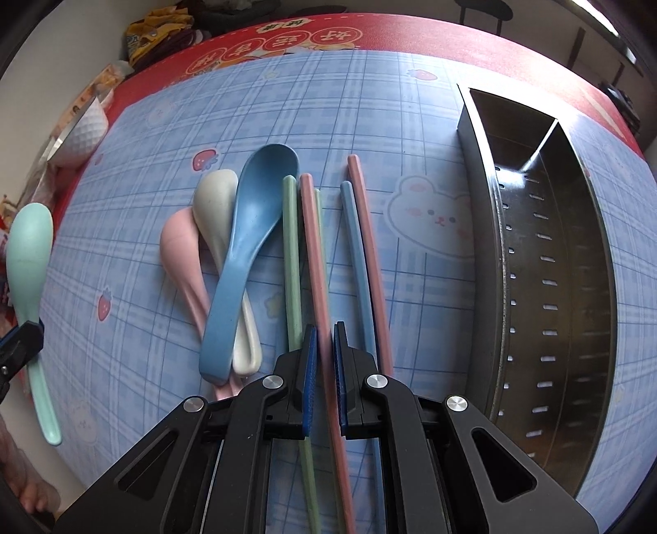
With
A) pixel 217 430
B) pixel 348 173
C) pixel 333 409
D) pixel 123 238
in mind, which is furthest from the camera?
pixel 123 238

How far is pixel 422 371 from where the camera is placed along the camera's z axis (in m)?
0.12

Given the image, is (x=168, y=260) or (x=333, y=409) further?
(x=168, y=260)

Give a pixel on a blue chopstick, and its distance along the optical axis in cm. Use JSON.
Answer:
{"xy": [355, 247], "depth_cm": 13.4}

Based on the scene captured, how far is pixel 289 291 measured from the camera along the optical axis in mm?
128

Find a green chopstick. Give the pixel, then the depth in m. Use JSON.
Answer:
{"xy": [290, 247], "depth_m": 0.132}

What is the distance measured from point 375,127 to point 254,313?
0.505 ft

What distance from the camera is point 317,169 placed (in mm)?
159

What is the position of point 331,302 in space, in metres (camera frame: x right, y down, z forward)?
(0.004, 0.015, 0.133)

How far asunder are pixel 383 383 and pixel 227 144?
205mm

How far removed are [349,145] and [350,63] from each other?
0.449ft

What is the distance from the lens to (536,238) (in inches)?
4.77

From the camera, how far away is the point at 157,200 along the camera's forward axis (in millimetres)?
180

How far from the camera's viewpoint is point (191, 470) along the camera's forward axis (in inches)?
1.69

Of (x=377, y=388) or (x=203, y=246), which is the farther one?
(x=203, y=246)

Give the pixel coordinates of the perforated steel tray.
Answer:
(554, 247)

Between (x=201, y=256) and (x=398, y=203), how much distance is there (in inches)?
5.12

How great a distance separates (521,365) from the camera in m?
0.10

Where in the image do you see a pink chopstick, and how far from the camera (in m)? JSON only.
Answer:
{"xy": [314, 247], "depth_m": 0.129}

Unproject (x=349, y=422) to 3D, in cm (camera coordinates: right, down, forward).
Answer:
(0.7, 4.3, 6.4)

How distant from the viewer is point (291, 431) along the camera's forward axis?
6.3 centimetres
